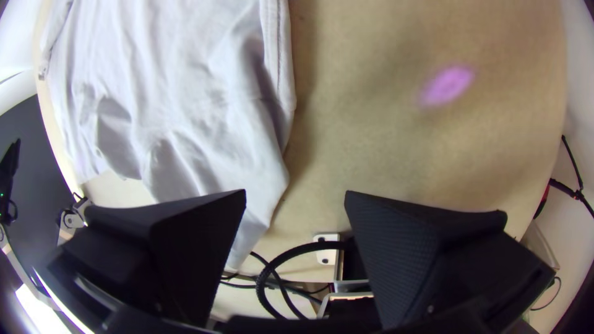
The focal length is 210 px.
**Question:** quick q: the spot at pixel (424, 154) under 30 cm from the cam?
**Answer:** yes

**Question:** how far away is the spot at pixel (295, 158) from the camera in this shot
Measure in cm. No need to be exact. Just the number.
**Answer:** 16

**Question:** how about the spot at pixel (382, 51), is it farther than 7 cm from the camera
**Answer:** yes

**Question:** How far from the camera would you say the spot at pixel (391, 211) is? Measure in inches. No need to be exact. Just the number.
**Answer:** 3

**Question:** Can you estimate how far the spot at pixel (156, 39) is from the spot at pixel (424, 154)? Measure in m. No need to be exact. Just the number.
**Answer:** 0.24

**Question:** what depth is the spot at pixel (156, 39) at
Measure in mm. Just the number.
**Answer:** 140

